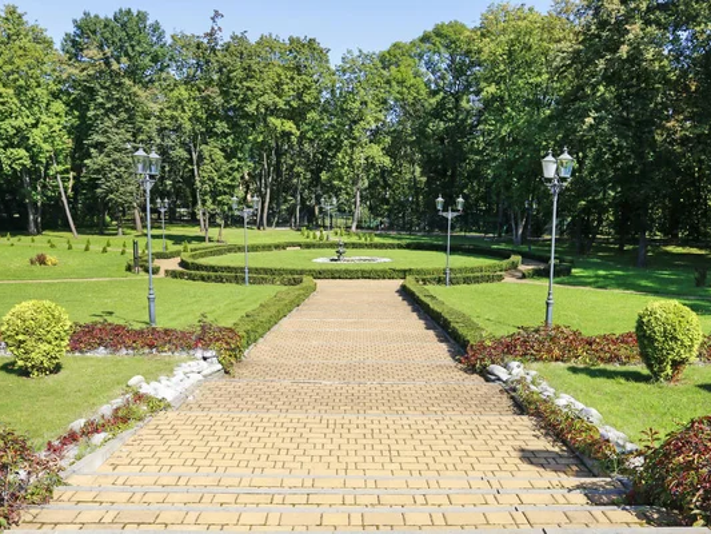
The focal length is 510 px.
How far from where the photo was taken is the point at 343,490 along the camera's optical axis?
5292 millimetres

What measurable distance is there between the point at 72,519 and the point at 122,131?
49537 mm

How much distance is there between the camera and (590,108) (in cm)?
3165

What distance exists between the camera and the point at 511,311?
1802 centimetres

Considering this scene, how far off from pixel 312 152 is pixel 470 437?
59.2 meters

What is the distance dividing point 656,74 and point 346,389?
98.5 ft

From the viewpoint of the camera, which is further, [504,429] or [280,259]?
[280,259]

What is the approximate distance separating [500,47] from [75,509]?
46032 mm

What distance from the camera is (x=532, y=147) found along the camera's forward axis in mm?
38140

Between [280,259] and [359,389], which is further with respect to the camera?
[280,259]

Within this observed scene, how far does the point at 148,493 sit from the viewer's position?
5129 mm

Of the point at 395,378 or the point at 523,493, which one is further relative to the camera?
the point at 395,378

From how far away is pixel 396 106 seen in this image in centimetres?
6084

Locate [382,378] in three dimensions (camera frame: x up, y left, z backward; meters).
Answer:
(-2.34, -0.56, -10.68)

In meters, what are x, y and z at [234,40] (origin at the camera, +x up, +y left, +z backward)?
(21.87, 11.74, -48.84)

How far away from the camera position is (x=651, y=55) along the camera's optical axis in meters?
28.1

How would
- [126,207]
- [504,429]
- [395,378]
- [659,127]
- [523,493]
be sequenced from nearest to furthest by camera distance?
1. [523,493]
2. [504,429]
3. [395,378]
4. [659,127]
5. [126,207]

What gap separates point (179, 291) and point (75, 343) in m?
10.7

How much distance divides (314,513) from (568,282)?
24.1 meters

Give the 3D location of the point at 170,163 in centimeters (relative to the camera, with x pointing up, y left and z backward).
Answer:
(1268, 2274, -6177)

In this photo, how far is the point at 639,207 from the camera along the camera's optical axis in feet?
112

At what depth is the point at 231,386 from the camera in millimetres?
9998

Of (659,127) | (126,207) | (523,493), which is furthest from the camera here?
(126,207)
